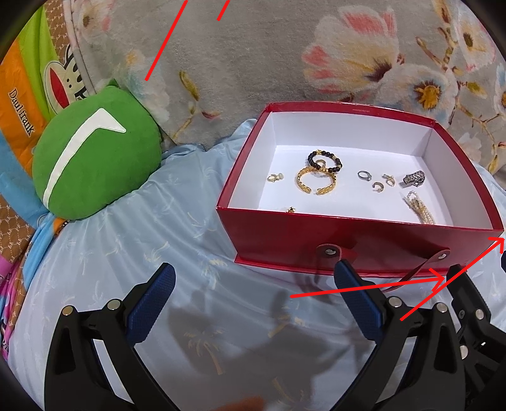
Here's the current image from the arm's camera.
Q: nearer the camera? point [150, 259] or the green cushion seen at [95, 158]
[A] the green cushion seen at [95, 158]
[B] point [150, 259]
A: B
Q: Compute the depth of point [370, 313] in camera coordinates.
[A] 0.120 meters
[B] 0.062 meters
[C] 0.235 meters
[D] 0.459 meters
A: B
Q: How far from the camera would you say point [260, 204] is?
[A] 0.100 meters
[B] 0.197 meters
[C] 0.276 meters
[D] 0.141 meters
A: C
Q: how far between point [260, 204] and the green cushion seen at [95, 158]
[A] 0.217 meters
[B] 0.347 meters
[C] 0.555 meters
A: B
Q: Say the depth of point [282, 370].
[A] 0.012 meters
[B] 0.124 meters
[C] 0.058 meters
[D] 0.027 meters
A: B
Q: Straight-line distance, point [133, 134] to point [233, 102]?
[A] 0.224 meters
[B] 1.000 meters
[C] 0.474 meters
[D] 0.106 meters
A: A
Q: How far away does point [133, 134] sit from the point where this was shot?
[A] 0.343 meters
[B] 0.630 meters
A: A
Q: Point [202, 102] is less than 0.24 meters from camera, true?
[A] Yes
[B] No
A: B
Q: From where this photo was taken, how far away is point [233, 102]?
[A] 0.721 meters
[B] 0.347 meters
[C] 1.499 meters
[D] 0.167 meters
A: B
